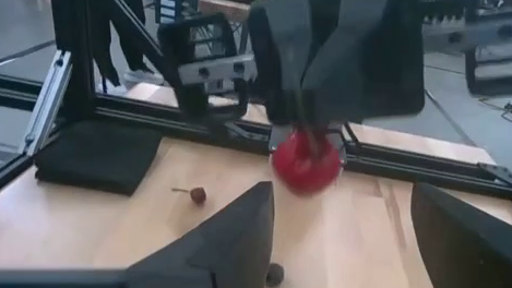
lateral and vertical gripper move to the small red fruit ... 9 millimetres left, 8 millimetres up.
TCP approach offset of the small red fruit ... 16 millimetres.
